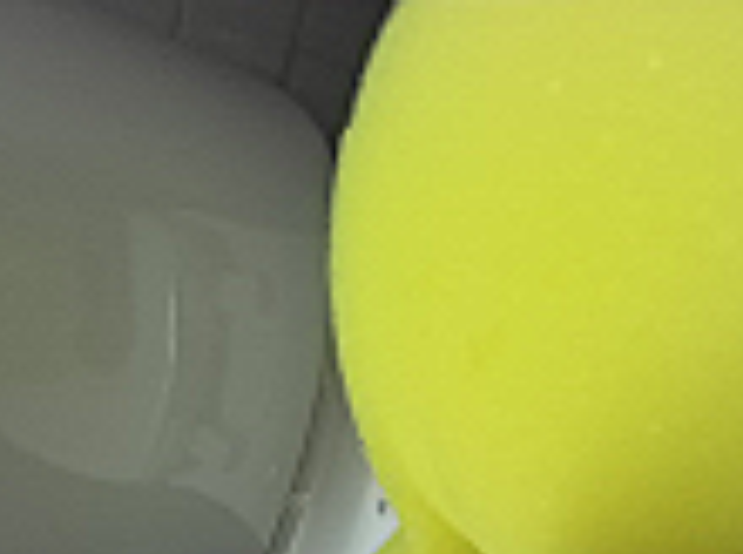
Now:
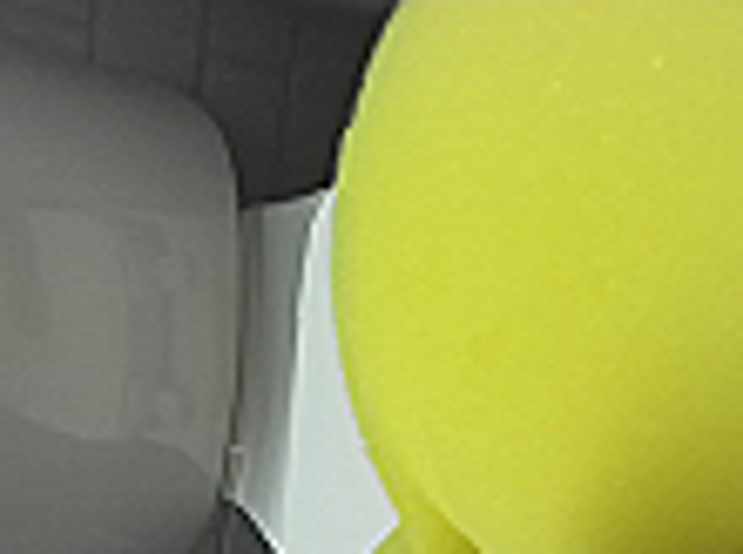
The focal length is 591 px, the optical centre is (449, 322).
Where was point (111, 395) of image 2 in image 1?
[165, 439]
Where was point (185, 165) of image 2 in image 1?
[285, 169]
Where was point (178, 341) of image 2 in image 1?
[251, 379]
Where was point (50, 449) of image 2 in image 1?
[84, 501]
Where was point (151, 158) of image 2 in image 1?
[249, 157]
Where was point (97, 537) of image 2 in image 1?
out of view
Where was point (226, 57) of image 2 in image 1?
[319, 49]
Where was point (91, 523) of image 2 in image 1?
out of view
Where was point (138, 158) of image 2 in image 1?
[234, 155]
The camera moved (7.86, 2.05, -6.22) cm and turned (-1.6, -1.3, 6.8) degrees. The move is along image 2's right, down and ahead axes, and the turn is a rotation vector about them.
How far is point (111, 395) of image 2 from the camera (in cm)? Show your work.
Match in image 1: (165, 439)
Lens distortion: small
Without the rotation = (165, 439) rotated by (1.6, 1.3, -6.8) degrees = (197, 452)
Disparity in x = 197 - 111 = 86 px
Pixels from centre = 197 - 449 = -252 px
Depth = (focal length * move right - pixels from centre * move ahead) / disparity = (591 * 7.86 - (-252) * (-6.22)) / 86 = (4645.26 - 1567.44) / 86 = 3077.82 / 86 = 35.8 cm
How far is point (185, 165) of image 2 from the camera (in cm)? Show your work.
Match in image 1: (285, 169)
Lens distortion: small
Without the rotation = (285, 169) rotated by (1.6, 1.3, -6.8) degrees = (280, 172)
Disparity in x = 280 - 185 = 95 px
Pixels from centre = 280 - 449 = -169 px
Depth = (focal length * move right - pixels from centre * move ahead) / disparity = (591 * 7.86 - (-169) * (-6.22)) / 95 = (4645.26 - 1051.18) / 95 = 3594.08 / 95 = 37.8 cm
